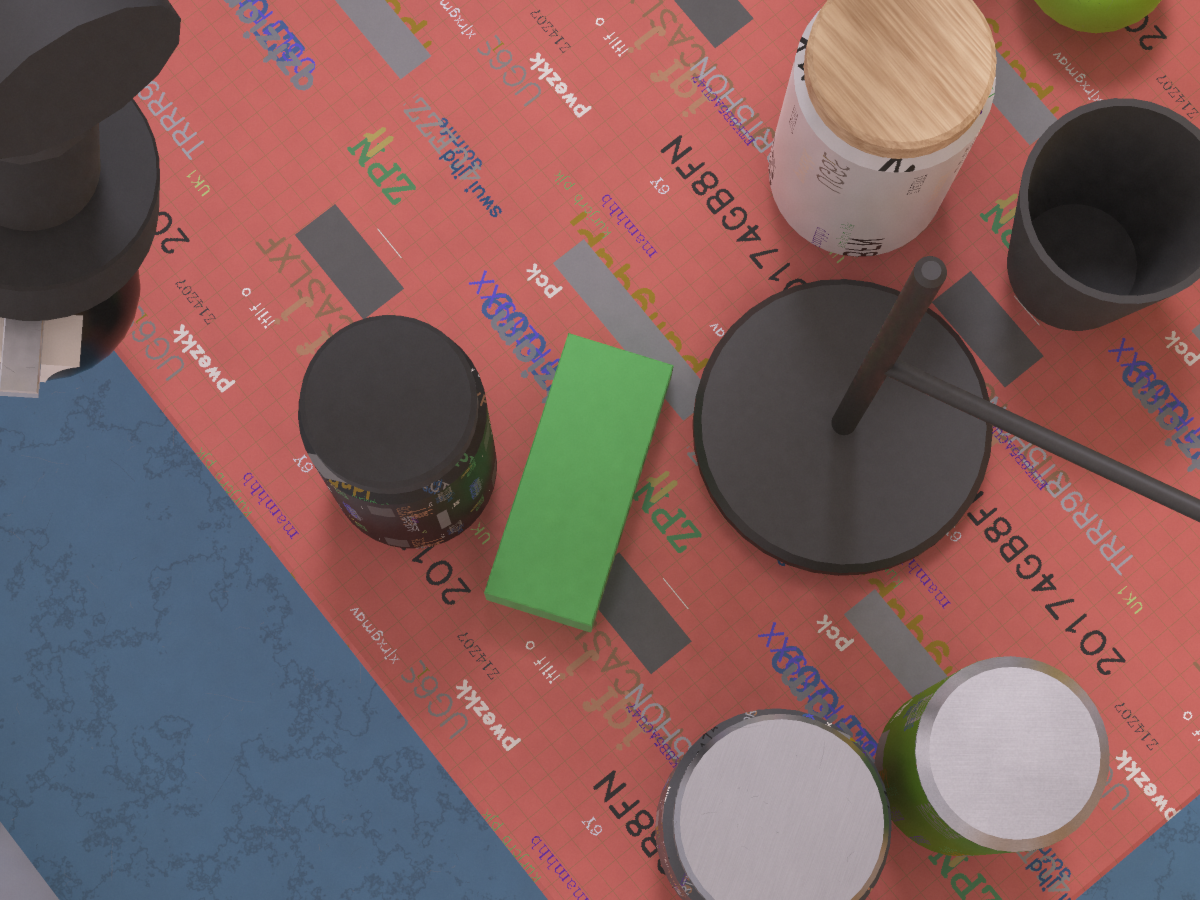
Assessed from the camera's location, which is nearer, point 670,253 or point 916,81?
point 916,81

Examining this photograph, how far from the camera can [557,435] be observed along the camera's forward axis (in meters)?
0.921

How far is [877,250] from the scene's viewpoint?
3.106 feet

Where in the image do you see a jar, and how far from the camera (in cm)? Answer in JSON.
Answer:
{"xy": [774, 813], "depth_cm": 81.4}

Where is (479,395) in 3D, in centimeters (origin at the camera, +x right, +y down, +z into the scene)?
(-4.2, -1.9, 83.0)

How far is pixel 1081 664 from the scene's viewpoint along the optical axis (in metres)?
0.931

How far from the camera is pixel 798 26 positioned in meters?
0.978

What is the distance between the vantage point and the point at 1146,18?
38.57 inches

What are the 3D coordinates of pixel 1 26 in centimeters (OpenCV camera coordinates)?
(-15.1, -10.7, 60.1)

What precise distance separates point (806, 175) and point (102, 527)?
1.092 metres

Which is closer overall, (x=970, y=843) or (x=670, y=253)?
(x=970, y=843)

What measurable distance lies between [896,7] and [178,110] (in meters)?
0.308

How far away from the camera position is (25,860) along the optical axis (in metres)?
1.801

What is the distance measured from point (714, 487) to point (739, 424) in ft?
0.088

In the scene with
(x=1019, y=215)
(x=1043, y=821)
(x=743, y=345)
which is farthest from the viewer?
(x=743, y=345)

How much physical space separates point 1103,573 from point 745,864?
216 millimetres

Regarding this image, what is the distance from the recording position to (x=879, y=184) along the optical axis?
85.7cm

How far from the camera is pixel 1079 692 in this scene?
0.809m
